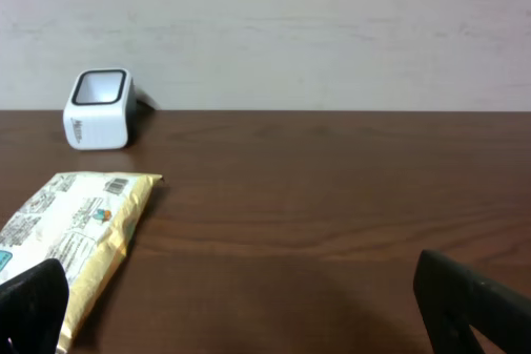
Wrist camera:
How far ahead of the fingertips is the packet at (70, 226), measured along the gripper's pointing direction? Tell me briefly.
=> To be level with the packet at (70, 226), the gripper must still advance 17.7 cm.
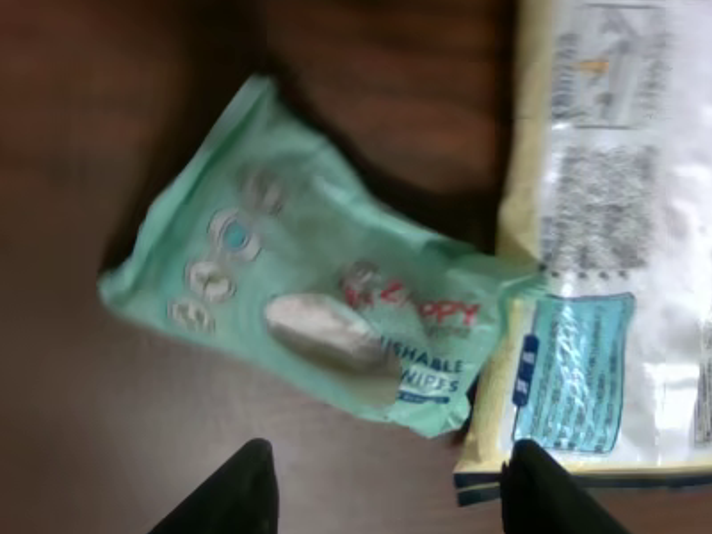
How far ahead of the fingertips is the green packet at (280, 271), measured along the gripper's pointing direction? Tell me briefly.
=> To be level with the green packet at (280, 271), the gripper must still advance 6.9 cm.
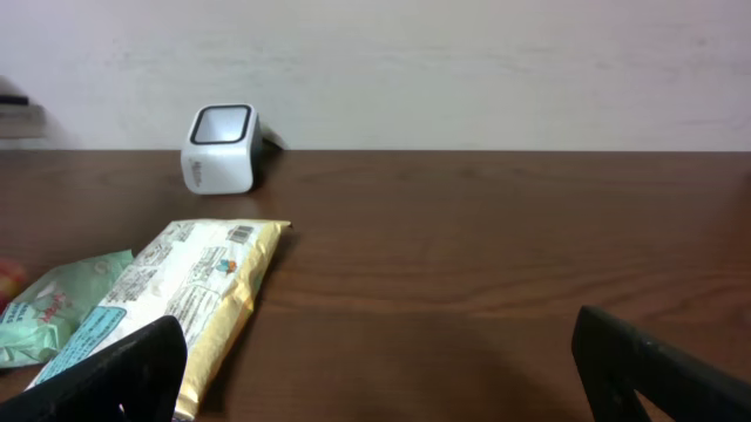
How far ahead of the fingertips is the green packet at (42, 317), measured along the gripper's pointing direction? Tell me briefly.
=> To be level with the green packet at (42, 317), the gripper must still advance 14.3 cm.
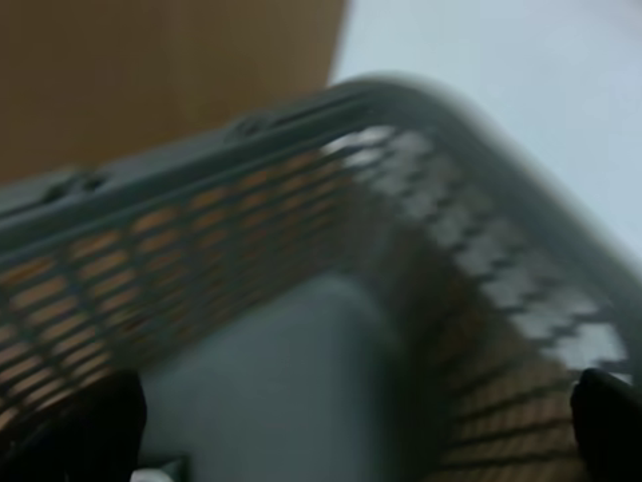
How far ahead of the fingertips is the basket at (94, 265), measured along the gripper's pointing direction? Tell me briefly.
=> To be level with the basket at (94, 265), the gripper must still advance 16.3 cm.
